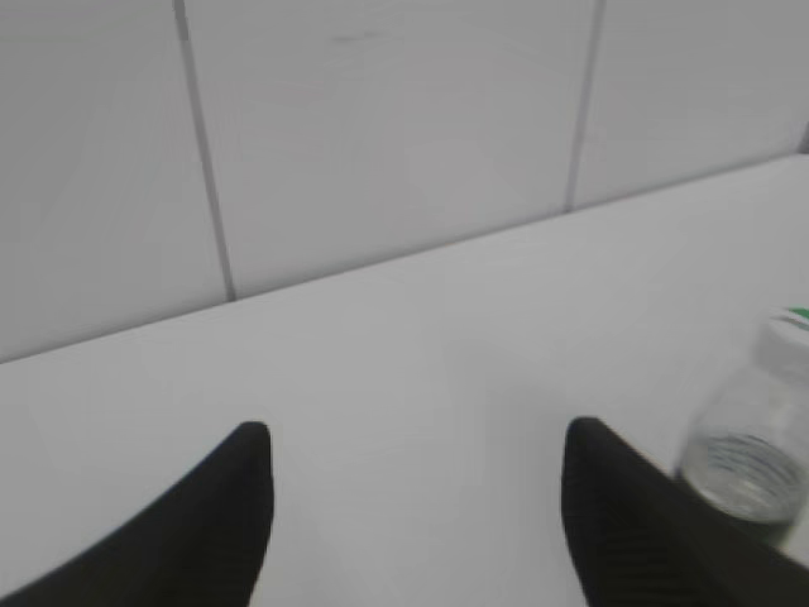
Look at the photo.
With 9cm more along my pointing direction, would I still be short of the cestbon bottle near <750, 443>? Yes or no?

yes

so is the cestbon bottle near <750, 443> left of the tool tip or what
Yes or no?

no

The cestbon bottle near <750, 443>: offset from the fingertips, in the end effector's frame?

15.6cm right, 9.8cm down, 14.7cm forward

